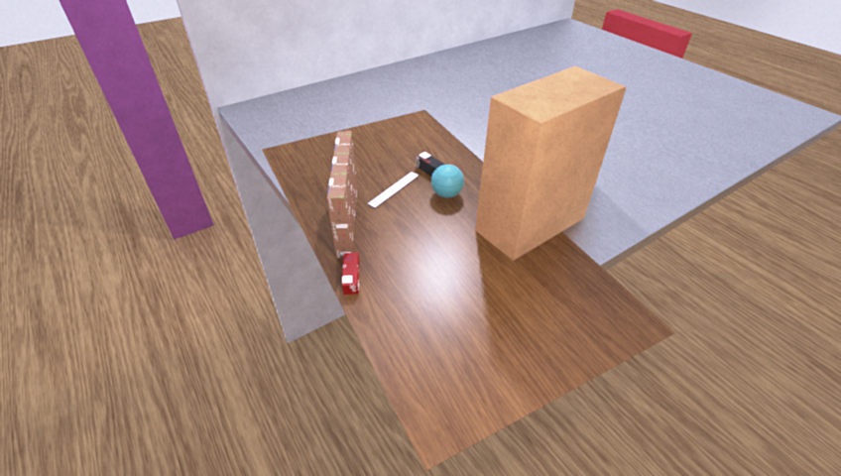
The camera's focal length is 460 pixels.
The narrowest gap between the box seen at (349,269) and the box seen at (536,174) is 19.3 cm.
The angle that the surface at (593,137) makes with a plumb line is 0 deg.
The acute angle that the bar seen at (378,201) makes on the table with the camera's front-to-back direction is 37 deg.
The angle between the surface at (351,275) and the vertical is 90 deg.
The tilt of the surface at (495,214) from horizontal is 90 deg.
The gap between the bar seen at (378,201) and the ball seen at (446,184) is 4.9 cm.
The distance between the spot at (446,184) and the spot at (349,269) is 22.8 cm.
